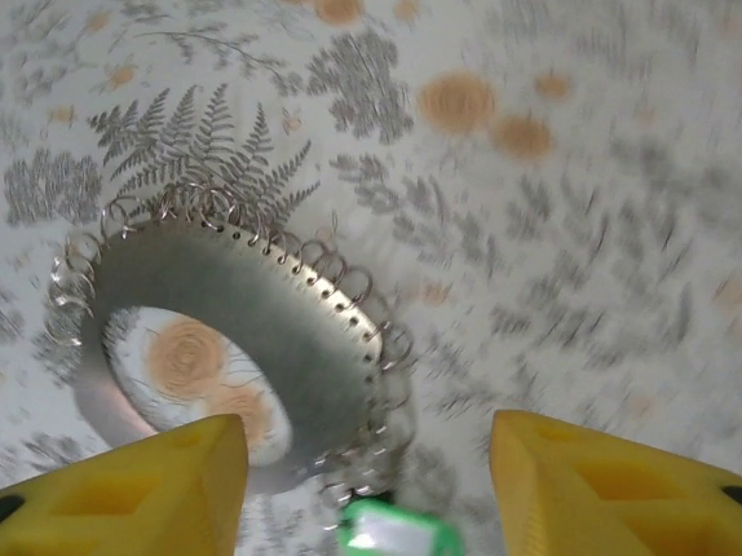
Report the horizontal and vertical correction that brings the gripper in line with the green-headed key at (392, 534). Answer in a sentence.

Move 11 millimeters to the right and 119 millimeters down.

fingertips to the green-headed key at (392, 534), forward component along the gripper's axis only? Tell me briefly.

Something like 64 millimeters.

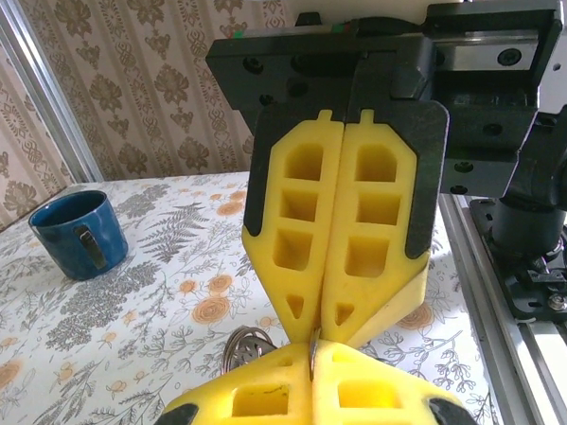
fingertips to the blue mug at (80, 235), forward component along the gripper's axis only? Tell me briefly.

Something like 300 millimeters.

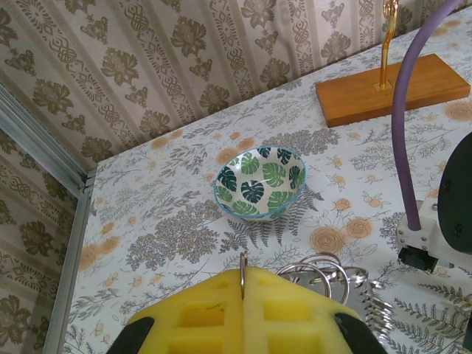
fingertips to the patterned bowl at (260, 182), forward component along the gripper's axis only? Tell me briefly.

Something like 313 millimeters.

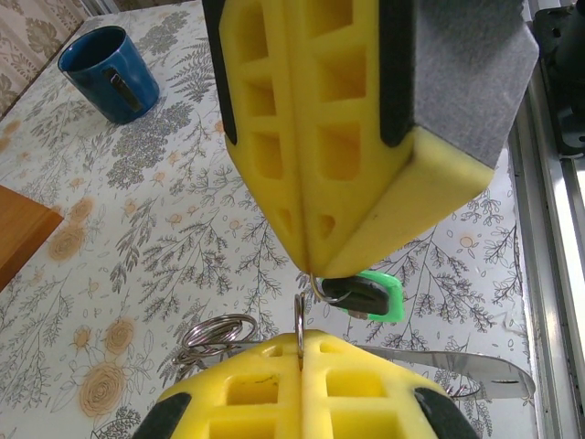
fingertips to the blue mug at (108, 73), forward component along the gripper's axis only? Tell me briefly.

Something like 364 millimeters.

